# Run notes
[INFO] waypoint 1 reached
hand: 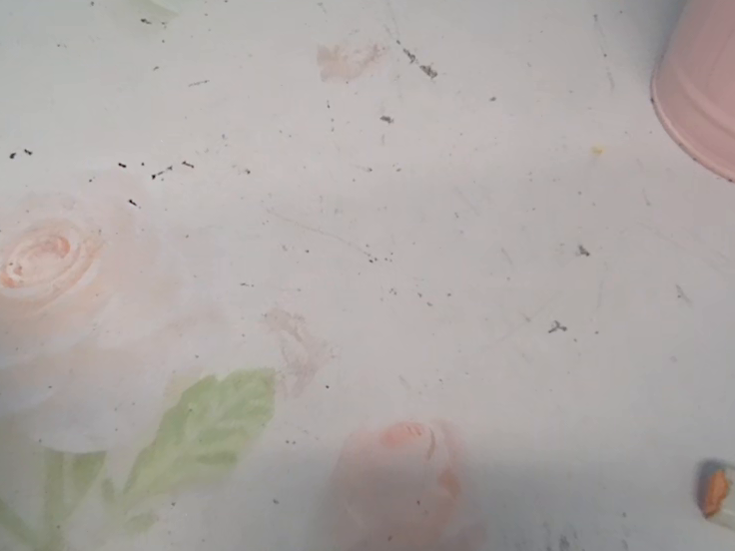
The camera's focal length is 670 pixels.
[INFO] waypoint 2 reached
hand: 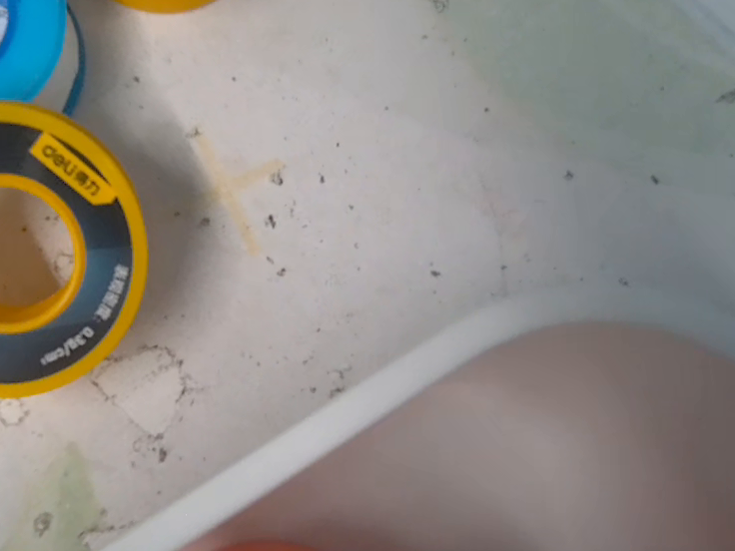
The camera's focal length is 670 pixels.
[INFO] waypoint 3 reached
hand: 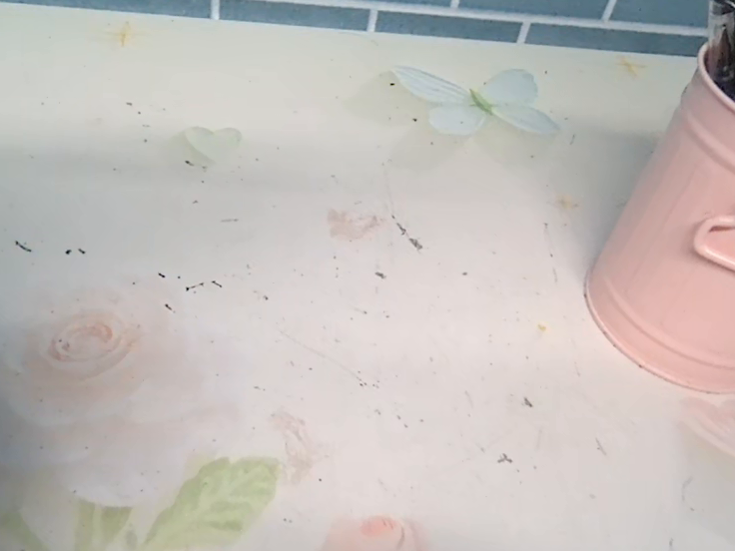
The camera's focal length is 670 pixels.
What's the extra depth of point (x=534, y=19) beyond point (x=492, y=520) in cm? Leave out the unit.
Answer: 32.0
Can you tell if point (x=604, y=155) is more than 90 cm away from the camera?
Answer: no
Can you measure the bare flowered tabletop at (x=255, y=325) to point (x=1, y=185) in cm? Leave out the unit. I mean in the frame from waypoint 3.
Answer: 16.4
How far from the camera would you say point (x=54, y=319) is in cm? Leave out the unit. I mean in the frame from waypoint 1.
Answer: 22.4
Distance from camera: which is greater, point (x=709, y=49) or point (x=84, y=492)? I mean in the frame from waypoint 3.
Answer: point (x=709, y=49)
